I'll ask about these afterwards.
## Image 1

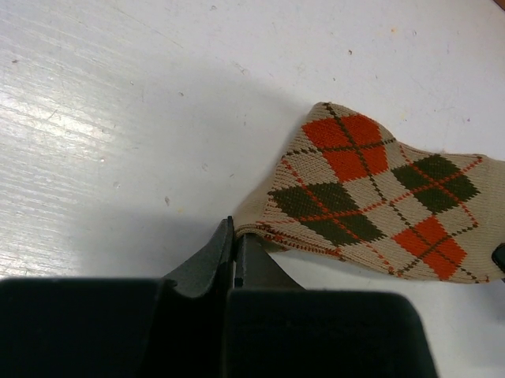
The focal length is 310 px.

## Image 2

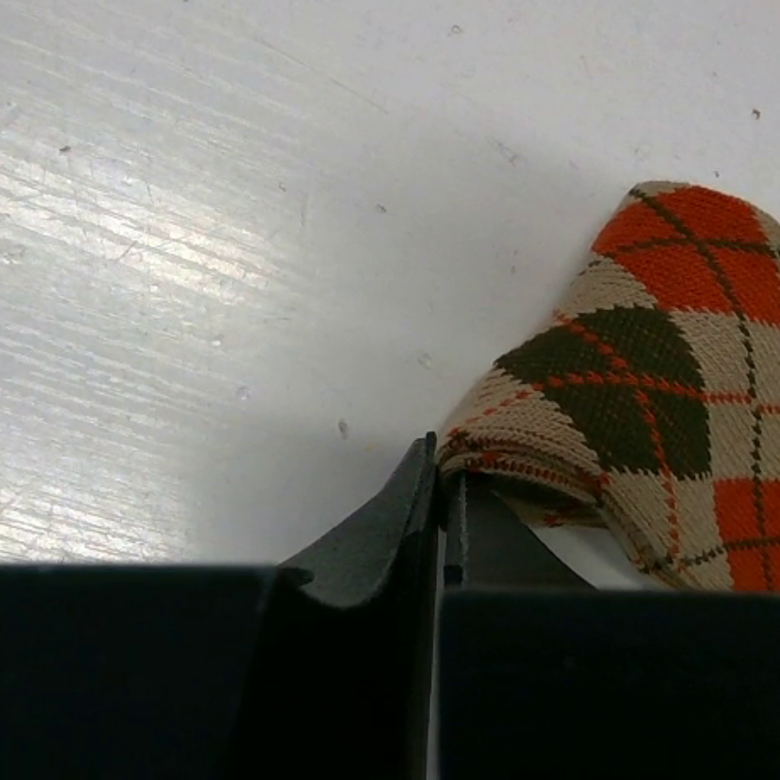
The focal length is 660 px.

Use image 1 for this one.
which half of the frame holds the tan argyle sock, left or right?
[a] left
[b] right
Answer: [b] right
